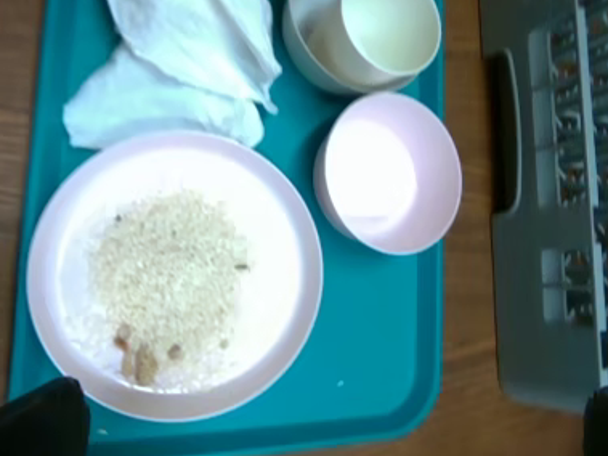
What would it take, sideways and vertically, for the arm to point at the white napkin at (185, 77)? (in centimetres) Answer in JSON. Positive means right and up.
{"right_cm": -10.2, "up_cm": 0.5}

The teal tray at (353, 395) right of the gripper? Answer in JSON.
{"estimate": true}

What's the along-axis gap between the gripper tips and the white napkin? (in centimetres) Answer in JSON.
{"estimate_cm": 28.2}

